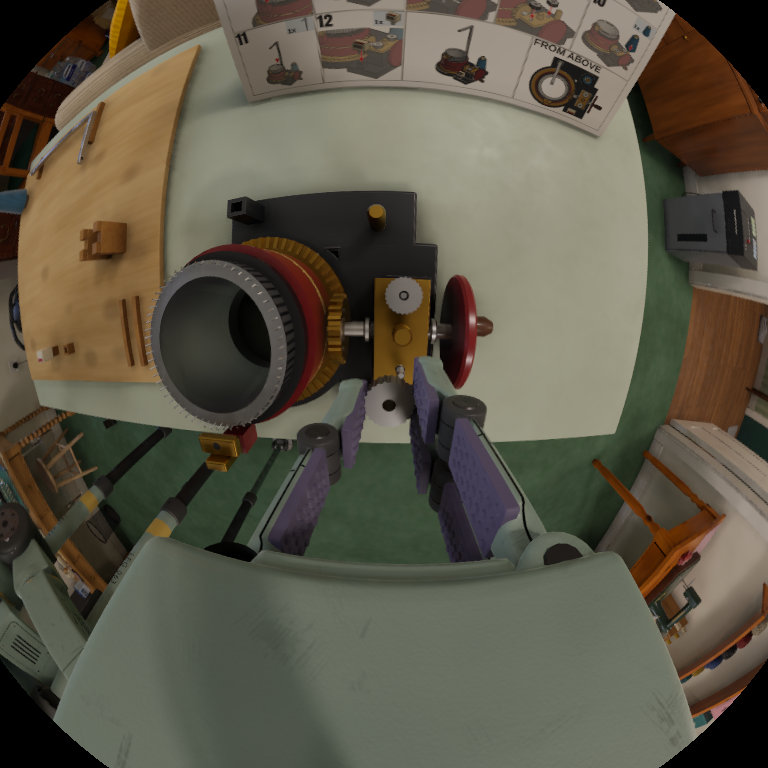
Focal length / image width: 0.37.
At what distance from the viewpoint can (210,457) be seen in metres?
0.168

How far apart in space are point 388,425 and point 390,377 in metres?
0.024

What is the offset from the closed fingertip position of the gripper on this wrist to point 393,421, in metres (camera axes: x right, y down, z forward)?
(0.002, 0.005, 0.011)

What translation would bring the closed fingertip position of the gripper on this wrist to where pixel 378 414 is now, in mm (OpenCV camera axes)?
(-5, 2, 10)

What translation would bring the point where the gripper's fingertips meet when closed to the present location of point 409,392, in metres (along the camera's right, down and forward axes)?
(0.010, -0.009, 0.005)

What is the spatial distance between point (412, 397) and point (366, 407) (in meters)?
0.023

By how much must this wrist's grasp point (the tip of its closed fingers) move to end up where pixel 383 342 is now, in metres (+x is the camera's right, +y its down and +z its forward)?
(-0.003, -0.044, 0.079)

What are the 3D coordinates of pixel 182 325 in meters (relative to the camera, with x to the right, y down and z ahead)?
(-0.156, -0.045, 0.179)

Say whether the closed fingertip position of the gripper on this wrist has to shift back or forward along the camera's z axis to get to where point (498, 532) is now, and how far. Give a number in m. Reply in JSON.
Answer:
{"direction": "back", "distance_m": 0.079}

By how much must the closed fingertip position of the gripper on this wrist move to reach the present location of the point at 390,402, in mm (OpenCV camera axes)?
(1, -4, 18)

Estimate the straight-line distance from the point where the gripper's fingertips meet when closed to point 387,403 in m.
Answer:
0.017

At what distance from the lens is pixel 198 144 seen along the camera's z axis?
7.75 inches

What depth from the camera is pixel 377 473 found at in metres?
1.259

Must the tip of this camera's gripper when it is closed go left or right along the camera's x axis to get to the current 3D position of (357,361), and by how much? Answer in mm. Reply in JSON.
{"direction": "left", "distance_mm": 28}

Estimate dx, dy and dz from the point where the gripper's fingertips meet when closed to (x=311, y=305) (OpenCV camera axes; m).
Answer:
(-0.050, -0.065, 0.048)

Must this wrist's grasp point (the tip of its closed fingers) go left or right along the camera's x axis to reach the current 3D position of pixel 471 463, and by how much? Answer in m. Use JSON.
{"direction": "right", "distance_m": 0.020}

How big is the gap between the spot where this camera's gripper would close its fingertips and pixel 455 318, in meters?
0.108

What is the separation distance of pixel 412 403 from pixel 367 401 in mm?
22

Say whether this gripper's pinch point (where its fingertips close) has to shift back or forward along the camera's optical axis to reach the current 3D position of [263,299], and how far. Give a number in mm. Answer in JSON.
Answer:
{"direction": "forward", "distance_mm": 19}

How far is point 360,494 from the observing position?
1.306m
